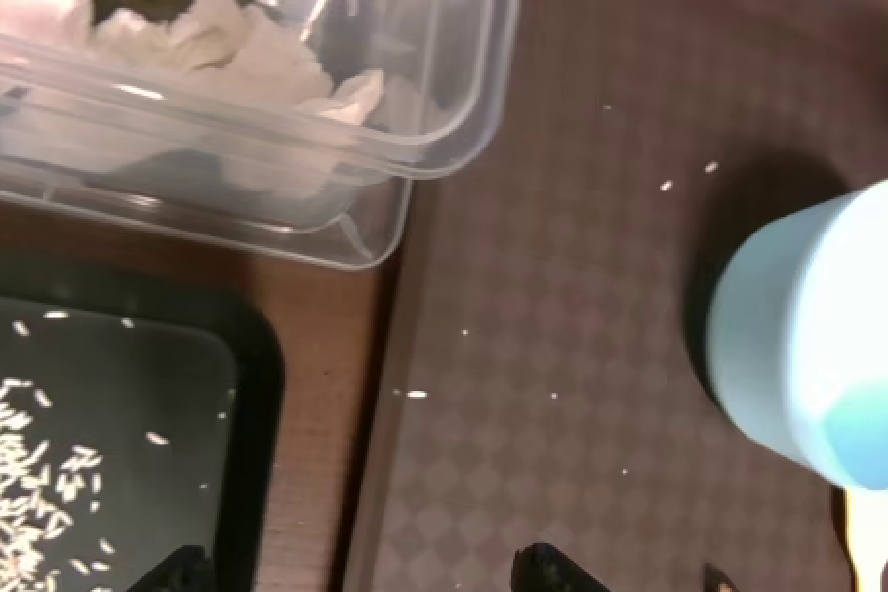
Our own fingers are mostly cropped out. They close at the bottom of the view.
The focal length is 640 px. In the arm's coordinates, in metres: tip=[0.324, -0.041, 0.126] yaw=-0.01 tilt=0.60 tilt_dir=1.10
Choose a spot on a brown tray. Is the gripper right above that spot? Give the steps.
Brown tray: at (570, 446)
Where the gripper would land: (250, 476)
Error right in the image ≈ 0.130 m
Error up in the image ≈ 0.007 m
Image right, in the arm's axes = (cos(yaw), sin(yaw)) = (cos(-0.01), sin(-0.01)) = (1.000, -0.010)
Image up, in the arm's axes = (-sin(yaw), cos(yaw)) = (0.010, 1.000)
Move = error right × image right + error up × image up = 0.130 × (1.000, -0.010) + 0.007 × (0.010, 1.000) = (0.130, 0.006) m
New position = tip + move = (0.324, -0.041) + (0.130, 0.006) = (0.454, -0.035) m
Distance to move = √(0.130² + 0.006²) = 0.130 m
Lined up (within 0.02 m)? 0.130 ≥ 0.02, so no
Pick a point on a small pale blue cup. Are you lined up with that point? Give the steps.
Small pale blue cup: at (844, 323)
Where the gripper would land: (250, 476)
Error right in the image ≈ 0.261 m
Error up in the image ≈ 0.062 m
Image right, in the arm's axes = (cos(yaw), sin(yaw)) = (cos(-0.01), sin(-0.01)) = (1.000, -0.010)
Image up, in the arm's axes = (-sin(yaw), cos(yaw)) = (0.010, 1.000)
Move = error right × image right + error up × image up = 0.261 × (1.000, -0.010) + 0.062 × (0.010, 1.000) = (0.262, 0.059) m
New position = tip + move = (0.324, -0.041) + (0.262, 0.059) = (0.586, 0.018) m
Distance to move = √(0.262² + 0.059²) = 0.269 m
Lined up (within 0.02 m)? 0.269 ≥ 0.02, so no
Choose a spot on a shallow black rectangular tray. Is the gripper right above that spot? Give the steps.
Shallow black rectangular tray: at (180, 374)
Where the gripper would land: (250, 476)
Error right in the image ≈ -0.023 m
Error up in the image ≈ 0.034 m
Image right, in the arm's axes = (cos(yaw), sin(yaw)) = (cos(-0.01), sin(-0.01)) = (1.000, -0.010)
Image up, in the arm's axes = (-sin(yaw), cos(yaw)) = (0.010, 1.000)
Move = error right × image right + error up × image up = -0.023 × (1.000, -0.010) + 0.034 × (0.010, 1.000) = (-0.023, 0.034) m
New position = tip + move = (0.324, -0.041) + (-0.023, 0.034) = (0.301, -0.007) m
Distance to move = √((-0.023)² + 0.034²) = 0.041 m
Lined up (within 0.02 m)? 0.041 ≥ 0.02, so no
